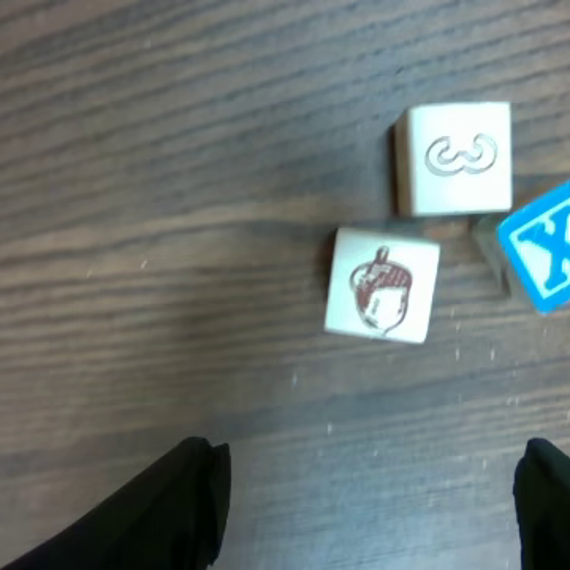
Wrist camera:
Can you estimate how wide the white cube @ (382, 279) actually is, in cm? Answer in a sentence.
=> The real-world width of the white cube @ (382, 279) is close to 2.9 centimetres.
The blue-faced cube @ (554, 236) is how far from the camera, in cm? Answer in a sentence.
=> The blue-faced cube @ (554, 236) lies at roughly 15.0 centimetres from the camera.
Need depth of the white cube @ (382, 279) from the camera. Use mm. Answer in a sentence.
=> The white cube @ (382, 279) has a depth from the camera of 149 millimetres.
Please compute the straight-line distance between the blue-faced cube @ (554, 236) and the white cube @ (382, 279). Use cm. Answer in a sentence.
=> distance from the blue-faced cube @ (554, 236) to the white cube @ (382, 279) is roughly 5.2 centimetres
